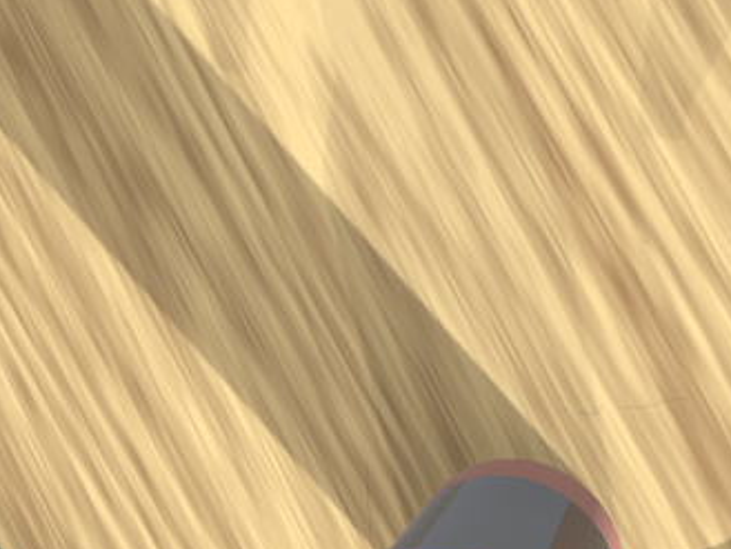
- Can you tell how far the spot at pixel (134, 1) is from the camera (cm)?
= 29.2
- From this vantage point, how far off is the spot at pixel (287, 281) (cm)?
= 28.8
- how far away is the spot at pixel (134, 1) from the spot at pixel (498, 467)
Give it in cm.
= 13.0
- What's the z-distance of the spot at pixel (452, 481) from the camera (cm)?
= 27.6
